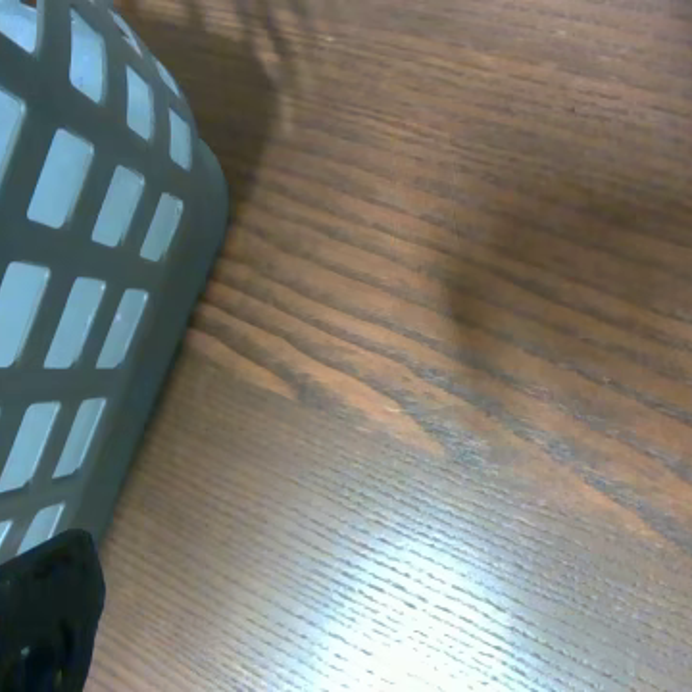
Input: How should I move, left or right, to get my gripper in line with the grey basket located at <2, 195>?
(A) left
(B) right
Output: A
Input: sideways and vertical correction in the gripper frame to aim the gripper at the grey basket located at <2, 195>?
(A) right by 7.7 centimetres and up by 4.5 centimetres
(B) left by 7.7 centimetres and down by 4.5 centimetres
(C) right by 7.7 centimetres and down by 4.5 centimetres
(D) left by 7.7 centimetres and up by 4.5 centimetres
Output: D
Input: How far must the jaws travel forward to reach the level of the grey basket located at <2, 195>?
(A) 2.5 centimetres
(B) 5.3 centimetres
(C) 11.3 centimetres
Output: B
